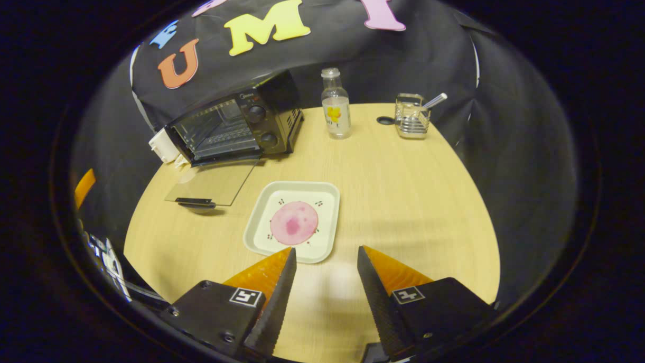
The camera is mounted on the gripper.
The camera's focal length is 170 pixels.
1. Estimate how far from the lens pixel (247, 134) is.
About 39.7 cm
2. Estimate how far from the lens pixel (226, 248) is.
About 24.3 cm
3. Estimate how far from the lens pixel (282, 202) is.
About 29.2 cm
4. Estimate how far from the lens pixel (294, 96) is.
About 40.6 cm
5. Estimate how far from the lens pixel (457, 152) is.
About 70.7 cm
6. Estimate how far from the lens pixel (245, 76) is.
About 50.5 cm
